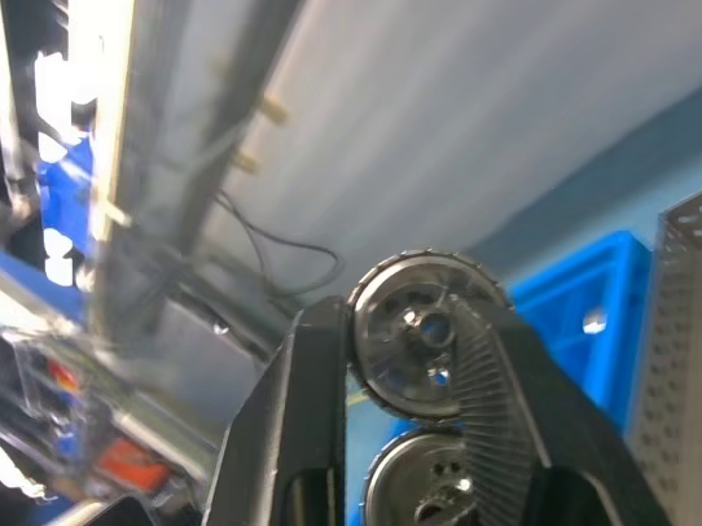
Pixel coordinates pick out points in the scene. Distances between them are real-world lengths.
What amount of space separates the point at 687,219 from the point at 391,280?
441mm

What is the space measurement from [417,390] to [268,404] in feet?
0.13

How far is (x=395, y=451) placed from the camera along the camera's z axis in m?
0.11

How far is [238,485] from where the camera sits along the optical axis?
6.2 centimetres

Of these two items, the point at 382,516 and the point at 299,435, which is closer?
the point at 299,435

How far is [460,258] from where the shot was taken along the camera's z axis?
0.10 metres

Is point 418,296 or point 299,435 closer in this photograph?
point 299,435

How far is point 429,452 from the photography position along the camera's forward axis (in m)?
0.10

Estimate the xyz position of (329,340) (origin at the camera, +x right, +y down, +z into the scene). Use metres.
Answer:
(-0.003, 0.012, 0.080)

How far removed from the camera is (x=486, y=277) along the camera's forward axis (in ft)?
0.34

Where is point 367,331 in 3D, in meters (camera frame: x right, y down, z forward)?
(0.003, 0.013, 0.101)

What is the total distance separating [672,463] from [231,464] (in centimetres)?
36.6

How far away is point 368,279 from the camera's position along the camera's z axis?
0.340 ft

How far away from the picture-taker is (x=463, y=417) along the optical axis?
8.9cm

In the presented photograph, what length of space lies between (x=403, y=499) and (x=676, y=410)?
335 millimetres

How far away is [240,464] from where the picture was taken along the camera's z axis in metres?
0.06

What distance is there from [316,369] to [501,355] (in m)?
0.03

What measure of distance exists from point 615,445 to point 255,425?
0.150 feet

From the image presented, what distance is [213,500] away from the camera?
6.1cm

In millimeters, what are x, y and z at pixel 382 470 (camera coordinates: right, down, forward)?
(6, 42, 104)
